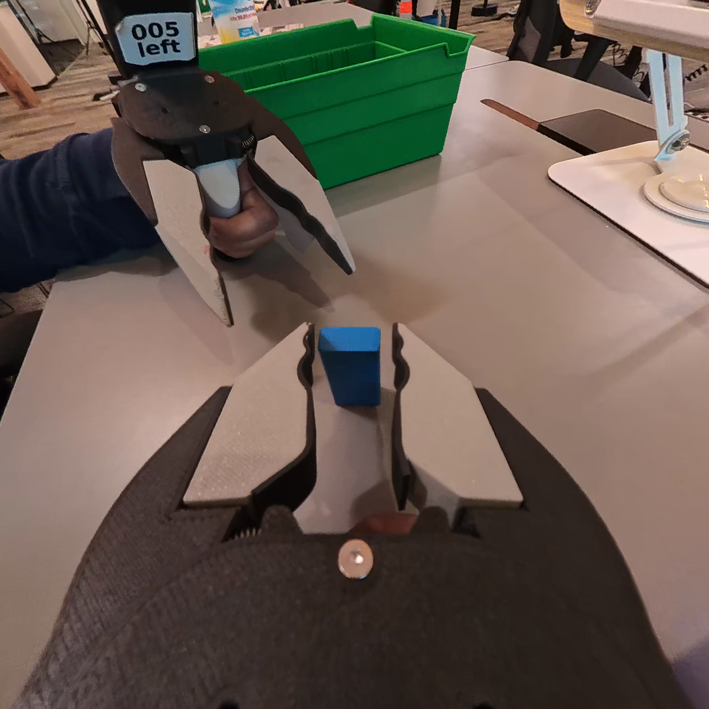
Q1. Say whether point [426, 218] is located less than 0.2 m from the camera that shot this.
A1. No

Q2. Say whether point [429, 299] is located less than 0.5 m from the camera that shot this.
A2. Yes

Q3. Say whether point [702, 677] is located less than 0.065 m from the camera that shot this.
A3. No

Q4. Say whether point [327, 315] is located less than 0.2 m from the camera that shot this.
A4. No

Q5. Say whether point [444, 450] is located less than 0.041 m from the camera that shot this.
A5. No

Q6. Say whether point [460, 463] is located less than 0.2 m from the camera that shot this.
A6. Yes

